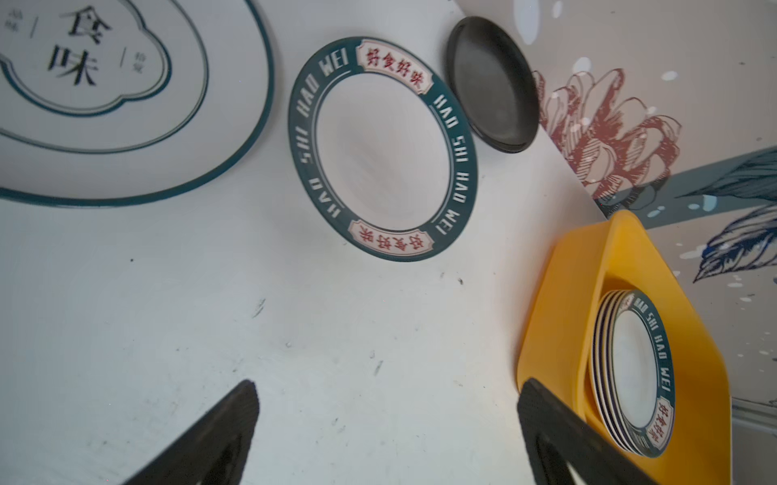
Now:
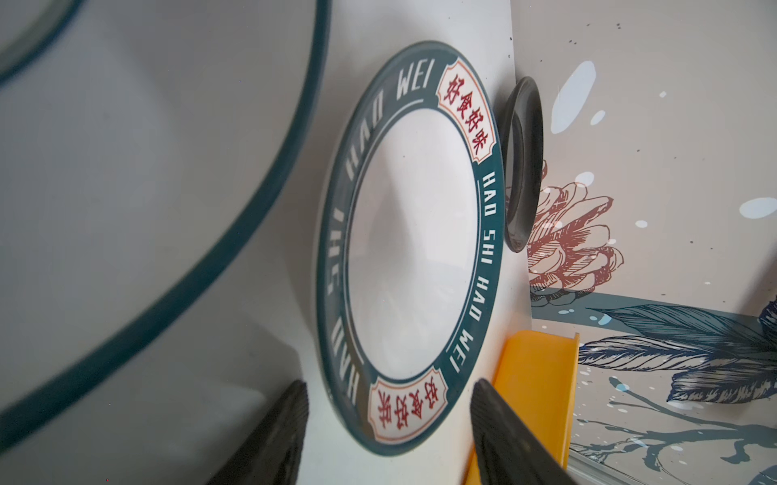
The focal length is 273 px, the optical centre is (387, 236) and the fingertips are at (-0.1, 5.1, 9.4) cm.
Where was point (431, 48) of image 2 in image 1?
[336, 44]
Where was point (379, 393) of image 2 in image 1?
[361, 227]
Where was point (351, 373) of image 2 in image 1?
[332, 205]
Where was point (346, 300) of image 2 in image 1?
[321, 171]
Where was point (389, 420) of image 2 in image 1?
[370, 241]
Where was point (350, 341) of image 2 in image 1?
[328, 191]
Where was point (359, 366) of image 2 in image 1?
[340, 207]
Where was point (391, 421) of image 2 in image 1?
[372, 242]
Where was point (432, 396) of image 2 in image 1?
[416, 244]
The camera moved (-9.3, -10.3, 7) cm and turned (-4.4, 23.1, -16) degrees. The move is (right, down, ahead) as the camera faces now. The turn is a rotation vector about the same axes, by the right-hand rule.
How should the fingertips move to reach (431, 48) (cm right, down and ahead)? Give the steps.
Match in image 1: (336, 44)
Lens distortion: small
Without the rotation = (336, 44) rotated by (4.4, -23.1, 16) degrees = (275, -44)
Disparity in x = 275 - 431 = -156 px
Pixels from centre = 275 - 387 = -112 px
Depth = (focal length * move right - pixels from centre * move ahead) / disparity = (273 * (-9.3) - (-112) * 7) / (-156) = (-2538.9 - (-784)) / (-156) = -1754.9 / (-156) = 11.2 cm
Right of the camera ≈ 1.8 cm
Down from the camera ≈ -7.2 cm
Offset = (right, down, depth) - fingertips = (1.8, -7.2, 11.2) - (-0.1, 5.1, 9.4) = (1.9, -12.3, 1.8) cm
Between the fingers? no
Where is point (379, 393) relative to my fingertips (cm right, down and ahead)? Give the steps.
Match in image 1: (361, 227)
Lens distortion: small
Without the rotation = (361, 227) rotated by (4.4, -23.1, 16) degrees = (247, 179)
Disparity in y = 179 - 393 = -214 px
Pixels from centre = 179 - 236 = -57 px
Depth = (focal length * move down - pixels from centre * move ahead) / disparity = (273 * (-10.3) - (-57) * 7) / (-214) = (-2811.9 - (-399)) / (-214) = -2412.9 / (-214) = 11.3 cm
Right of the camera ≈ -0.3 cm
Down from the camera ≈ 6.1 cm
Offset = (right, down, depth) - fingertips = (-0.3, 6.1, 11.3) - (-0.1, 5.1, 9.4) = (-0.2, 1.0, 1.9) cm
Between the fingers? maybe
